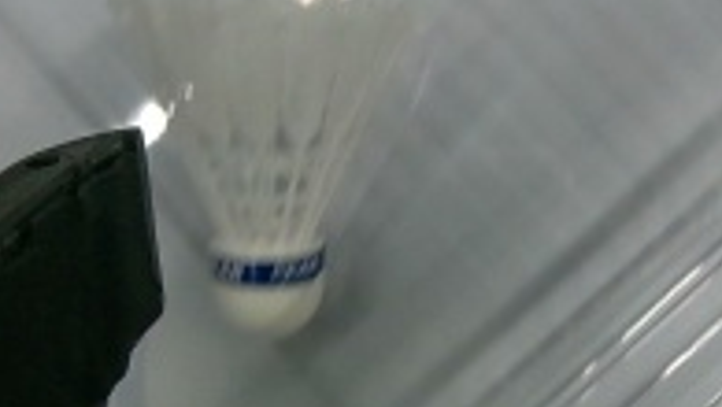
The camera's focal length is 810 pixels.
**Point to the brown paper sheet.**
Not in this picture

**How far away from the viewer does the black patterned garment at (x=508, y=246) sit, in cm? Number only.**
Not in the image

